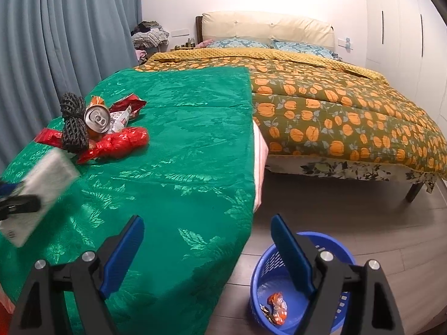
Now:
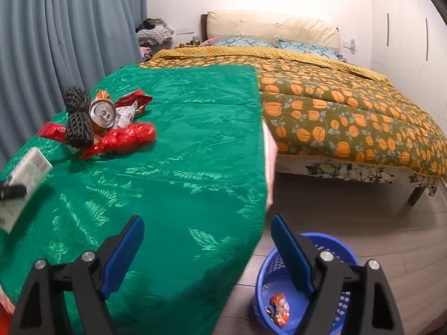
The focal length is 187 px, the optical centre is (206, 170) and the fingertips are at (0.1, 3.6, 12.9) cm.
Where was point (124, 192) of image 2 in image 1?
[118, 195]
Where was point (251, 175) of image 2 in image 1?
[239, 176]
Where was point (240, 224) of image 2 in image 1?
[228, 224]
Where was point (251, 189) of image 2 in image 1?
[239, 190]
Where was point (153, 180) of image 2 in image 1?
[146, 183]
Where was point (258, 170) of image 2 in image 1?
[246, 172]
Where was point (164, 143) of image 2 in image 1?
[156, 147]
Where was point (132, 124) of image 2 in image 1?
[126, 128]
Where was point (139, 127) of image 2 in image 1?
[132, 132]
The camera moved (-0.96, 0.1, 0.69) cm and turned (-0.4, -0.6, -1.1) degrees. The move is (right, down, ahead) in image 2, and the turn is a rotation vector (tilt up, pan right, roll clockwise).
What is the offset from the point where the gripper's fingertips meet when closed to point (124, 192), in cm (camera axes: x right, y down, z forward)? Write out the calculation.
Match in image 1: (118, 195)
Lens distortion: small
Without the rotation = (118, 195) rotated by (0.4, 0.6, 1.1) degrees = (120, 192)
Shift in x = 120 - 124 = -4 px, too small to triangulate
Estimated depth: about 20.3 cm
Right of the camera: about -9.5 cm
Down from the camera: about 2.5 cm
Offset = (right, down, depth) - fingertips = (-9.5, 2.5, 20.3) - (0.1, 3.6, 12.9) = (-9.6, -1.1, 7.4) cm
Is that point where the fingertips would close? no
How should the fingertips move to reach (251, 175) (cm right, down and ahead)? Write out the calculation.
Match in image 1: (239, 176)
Lens distortion: small
Without the rotation = (239, 176) rotated by (0.4, 0.6, 1.1) degrees = (241, 175)
Shift in x = 241 - 251 = -10 px
Pixels from centre = 241 - 206 = 35 px
Depth = (focal length * move right - pixels from centre * move ahead) / shift = (187 * (-0.96) - 35 * 0.69) / (-10) = (-179.52 - 24.15) / (-10) = -203.67 / (-10) = 20.4 cm
Right of the camera = (x - centre x) * depth / focal length = (251 - 206) * 20.4 / 187 = 4.9 cm
Down from the camera = (y - centre y) * depth / focal length = (175 - 170) * 20.4 / 187 = 0.5 cm
Offset = (right, down, depth) - fingertips = (4.9, 0.5, 20.4) - (0.1, 3.6, 12.9) = (4.8, -3.1, 7.5) cm
Is that point where the fingertips would close? no
